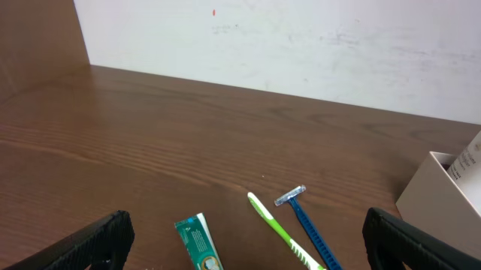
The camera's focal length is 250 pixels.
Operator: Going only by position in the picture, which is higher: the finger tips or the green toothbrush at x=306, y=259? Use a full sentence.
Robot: In the picture, the finger tips appear higher than the green toothbrush at x=306, y=259.
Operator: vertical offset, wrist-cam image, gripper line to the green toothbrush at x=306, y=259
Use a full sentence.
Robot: In the end effector frame, the vertical misalignment between the approach axis and the green toothbrush at x=306, y=259 is 0.148 m down.
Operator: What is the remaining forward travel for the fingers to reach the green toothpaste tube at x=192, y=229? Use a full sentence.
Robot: The forward offset of the green toothpaste tube at x=192, y=229 from the gripper's fingertips along the gripper's axis is 0.121 m.
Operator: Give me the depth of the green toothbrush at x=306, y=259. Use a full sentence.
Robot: The green toothbrush at x=306, y=259 lies at roughly 0.245 m from the camera.
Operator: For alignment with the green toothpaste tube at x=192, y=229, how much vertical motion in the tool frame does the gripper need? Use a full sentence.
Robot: In tool coordinates, the vertical delta from the gripper's pointing axis to the green toothpaste tube at x=192, y=229 is 0.135 m down.
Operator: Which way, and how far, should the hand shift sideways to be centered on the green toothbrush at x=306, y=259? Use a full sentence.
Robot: The horizontal offset in the image from the tool tip to the green toothbrush at x=306, y=259 is 0.065 m to the right.
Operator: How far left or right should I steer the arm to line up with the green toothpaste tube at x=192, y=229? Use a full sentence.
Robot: To line the gripper up with the green toothpaste tube at x=192, y=229, it needs to move 0.053 m to the left.
